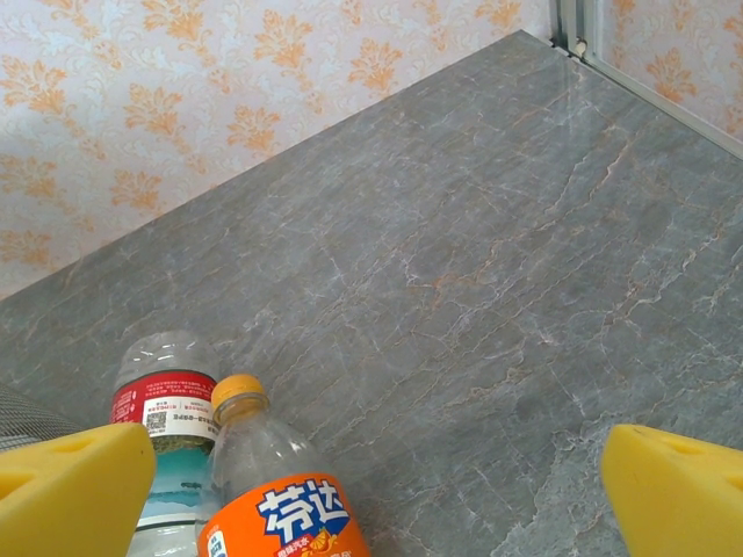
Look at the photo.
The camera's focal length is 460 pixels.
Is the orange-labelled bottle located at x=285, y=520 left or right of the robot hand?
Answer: Left for the orange-labelled bottle located at x=285, y=520.
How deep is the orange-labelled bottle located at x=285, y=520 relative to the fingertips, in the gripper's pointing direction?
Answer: Roughly 5.4 centimeters ahead of the tips.
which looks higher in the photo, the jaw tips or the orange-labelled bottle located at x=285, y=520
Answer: In the photo, the jaw tips appear higher than the orange-labelled bottle located at x=285, y=520.
